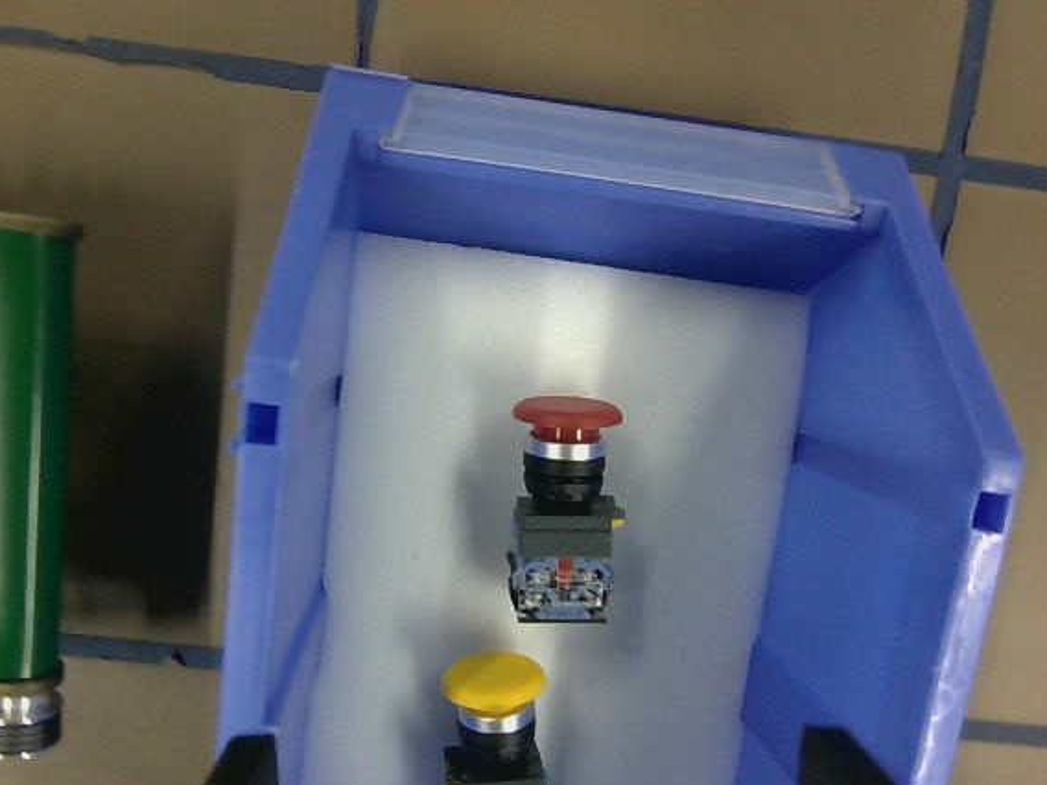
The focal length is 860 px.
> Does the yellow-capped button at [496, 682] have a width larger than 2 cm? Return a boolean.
true
